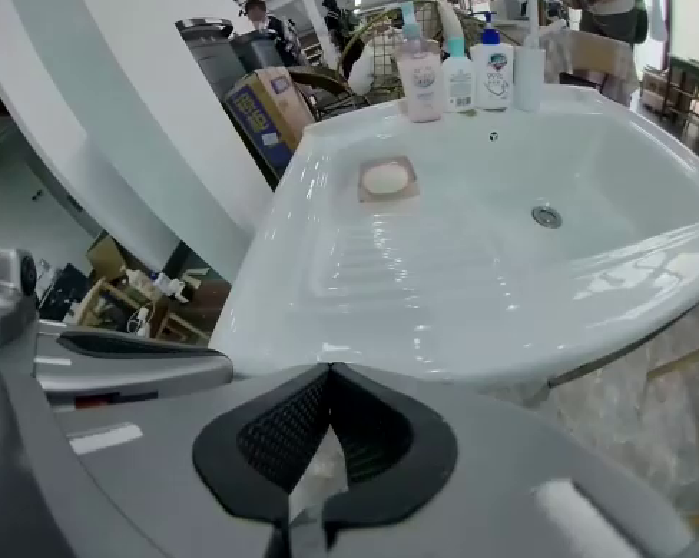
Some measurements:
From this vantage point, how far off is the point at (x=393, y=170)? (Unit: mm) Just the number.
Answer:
267
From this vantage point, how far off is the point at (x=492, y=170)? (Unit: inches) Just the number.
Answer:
13.7
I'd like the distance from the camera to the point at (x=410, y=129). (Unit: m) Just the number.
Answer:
0.327
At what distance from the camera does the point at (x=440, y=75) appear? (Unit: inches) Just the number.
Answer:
9.9
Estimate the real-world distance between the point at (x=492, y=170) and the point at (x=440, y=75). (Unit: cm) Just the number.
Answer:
19.7
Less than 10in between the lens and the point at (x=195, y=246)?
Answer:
no
